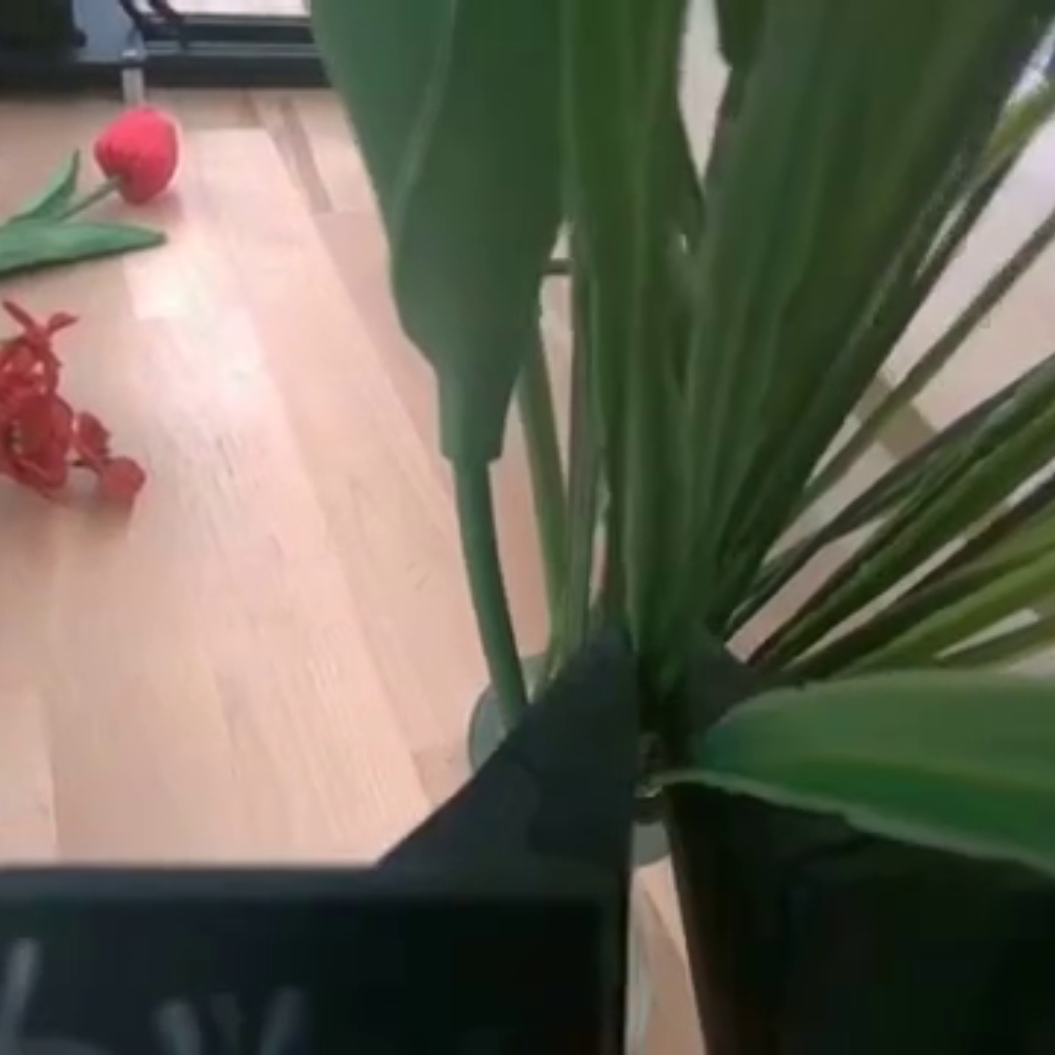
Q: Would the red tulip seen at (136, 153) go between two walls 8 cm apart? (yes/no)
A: Yes
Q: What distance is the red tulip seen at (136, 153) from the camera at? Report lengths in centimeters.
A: ~46.1 cm
